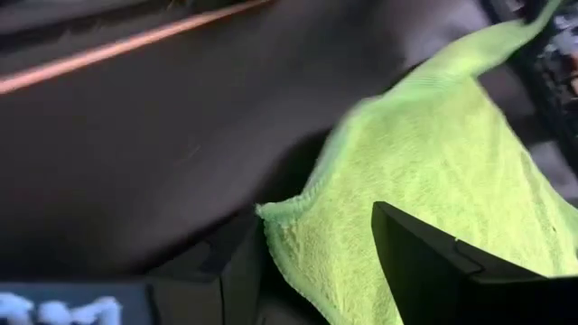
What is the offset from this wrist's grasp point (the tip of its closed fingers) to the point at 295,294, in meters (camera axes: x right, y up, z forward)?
(-0.009, -0.031, 0.003)

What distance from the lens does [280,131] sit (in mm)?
131

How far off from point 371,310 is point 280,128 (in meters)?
0.088

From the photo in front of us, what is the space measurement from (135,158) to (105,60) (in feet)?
0.112

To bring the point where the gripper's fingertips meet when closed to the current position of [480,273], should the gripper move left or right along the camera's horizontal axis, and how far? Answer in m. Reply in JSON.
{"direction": "right", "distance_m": 0.027}

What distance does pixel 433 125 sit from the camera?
20.3 centimetres

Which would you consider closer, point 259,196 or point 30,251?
point 30,251

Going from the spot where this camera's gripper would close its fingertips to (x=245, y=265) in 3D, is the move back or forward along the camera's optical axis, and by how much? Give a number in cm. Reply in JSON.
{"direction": "back", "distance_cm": 3.3}

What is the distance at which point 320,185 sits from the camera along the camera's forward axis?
125mm

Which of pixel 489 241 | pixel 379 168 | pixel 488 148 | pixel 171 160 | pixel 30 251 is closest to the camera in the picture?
pixel 30 251

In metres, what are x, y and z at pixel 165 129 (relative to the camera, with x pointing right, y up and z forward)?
(-0.044, 0.012, 0.102)

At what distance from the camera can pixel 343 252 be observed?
4.98 inches

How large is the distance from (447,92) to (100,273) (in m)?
0.241

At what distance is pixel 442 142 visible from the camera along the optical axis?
0.203m

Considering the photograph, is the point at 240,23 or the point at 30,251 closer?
the point at 30,251

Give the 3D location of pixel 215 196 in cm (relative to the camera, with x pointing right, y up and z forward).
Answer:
(-2.7, -1.1, 10.6)

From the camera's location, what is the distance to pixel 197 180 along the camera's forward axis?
0.104 m

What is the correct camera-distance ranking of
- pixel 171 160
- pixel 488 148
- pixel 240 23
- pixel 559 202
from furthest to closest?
pixel 559 202 → pixel 488 148 → pixel 240 23 → pixel 171 160

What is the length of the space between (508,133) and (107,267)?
33.7 cm

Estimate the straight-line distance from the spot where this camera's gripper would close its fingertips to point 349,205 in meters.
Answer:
0.032

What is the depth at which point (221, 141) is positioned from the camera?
0.372ft

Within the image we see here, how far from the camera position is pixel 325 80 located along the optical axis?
0.520 ft

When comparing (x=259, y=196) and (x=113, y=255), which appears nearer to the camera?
(x=113, y=255)

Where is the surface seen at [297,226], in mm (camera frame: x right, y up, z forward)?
(2, -24, 114)

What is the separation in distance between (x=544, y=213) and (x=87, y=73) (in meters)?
0.376

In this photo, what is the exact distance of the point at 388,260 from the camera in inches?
3.62
